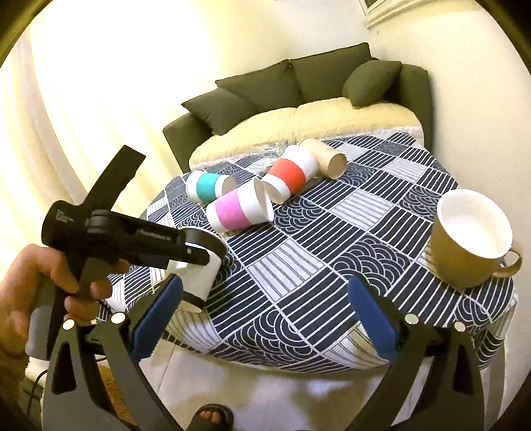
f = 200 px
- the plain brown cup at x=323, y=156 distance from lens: 33.5 centimetres
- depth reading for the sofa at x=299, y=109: 103.7 centimetres
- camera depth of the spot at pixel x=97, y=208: 12.5 centimetres
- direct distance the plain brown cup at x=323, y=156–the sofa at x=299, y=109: 88.1 centimetres
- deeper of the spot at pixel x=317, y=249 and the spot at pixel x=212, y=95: The spot at pixel x=212, y=95
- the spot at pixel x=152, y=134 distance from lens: 107.4 centimetres
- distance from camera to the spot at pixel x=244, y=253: 29.2 centimetres
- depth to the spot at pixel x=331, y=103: 94.0 centimetres
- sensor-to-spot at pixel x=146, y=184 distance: 104.8 centimetres
